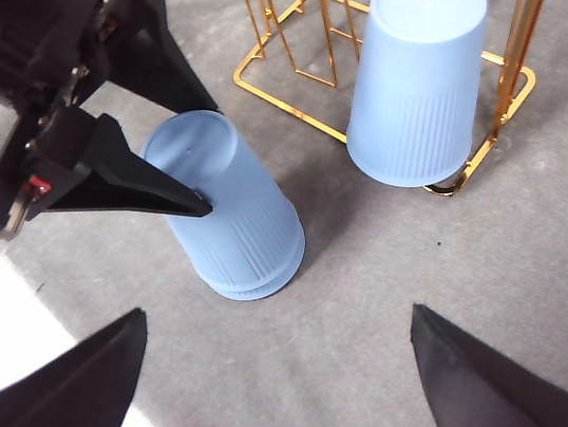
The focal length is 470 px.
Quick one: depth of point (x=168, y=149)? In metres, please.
Looks like 0.250 m.
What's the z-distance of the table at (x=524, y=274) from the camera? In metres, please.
Depth: 0.311 m.
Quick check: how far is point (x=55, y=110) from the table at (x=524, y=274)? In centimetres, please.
roughly 28.6 cm
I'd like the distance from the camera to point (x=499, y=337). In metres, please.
Somewhere near 0.298 m.
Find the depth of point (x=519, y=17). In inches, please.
Close to 10.5 in.
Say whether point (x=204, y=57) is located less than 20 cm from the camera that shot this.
Nope.
